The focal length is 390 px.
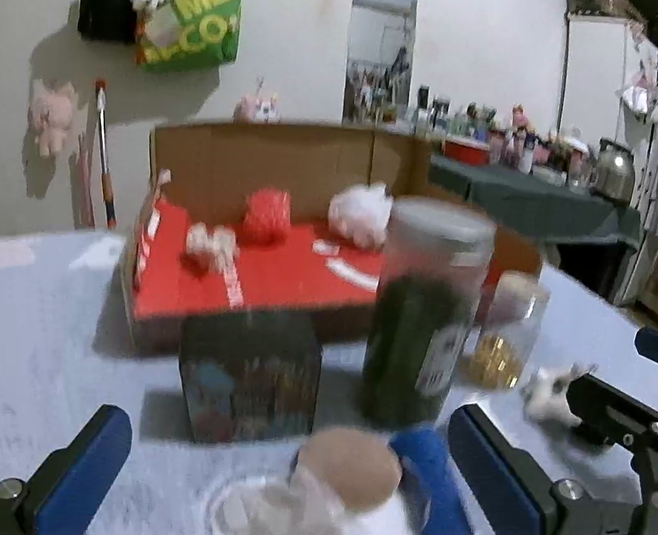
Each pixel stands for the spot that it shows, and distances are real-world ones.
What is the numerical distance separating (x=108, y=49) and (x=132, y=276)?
126.8 cm

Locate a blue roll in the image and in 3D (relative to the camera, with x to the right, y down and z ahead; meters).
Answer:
(432,484), at (0.054, 0.105, 0.164)

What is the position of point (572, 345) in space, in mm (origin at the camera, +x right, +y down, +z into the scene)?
(244, 71, 322)

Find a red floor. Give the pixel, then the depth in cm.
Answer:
[162,296], 27.7 cm

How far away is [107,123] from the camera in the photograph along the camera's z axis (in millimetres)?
1130

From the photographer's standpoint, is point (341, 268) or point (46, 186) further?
point (46, 186)

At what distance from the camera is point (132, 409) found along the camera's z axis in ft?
0.644

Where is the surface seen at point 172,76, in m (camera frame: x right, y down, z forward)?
(-0.524, -0.681, 1.153)

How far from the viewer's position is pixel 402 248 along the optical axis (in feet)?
0.600

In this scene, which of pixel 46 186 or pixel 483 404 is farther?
pixel 46 186

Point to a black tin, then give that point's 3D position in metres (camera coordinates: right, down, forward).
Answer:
[250, 377], at (-0.036, 0.051, 0.172)

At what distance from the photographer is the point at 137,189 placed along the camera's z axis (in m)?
1.275

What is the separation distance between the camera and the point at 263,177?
0.471m

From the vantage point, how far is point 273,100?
128.4cm

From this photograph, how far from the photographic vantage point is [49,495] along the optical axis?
5.3 centimetres

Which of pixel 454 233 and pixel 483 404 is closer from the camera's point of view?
pixel 454 233

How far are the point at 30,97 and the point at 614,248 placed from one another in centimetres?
247.3

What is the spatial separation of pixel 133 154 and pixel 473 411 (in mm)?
1409

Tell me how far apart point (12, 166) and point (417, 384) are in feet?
5.045

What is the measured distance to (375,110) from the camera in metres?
1.449
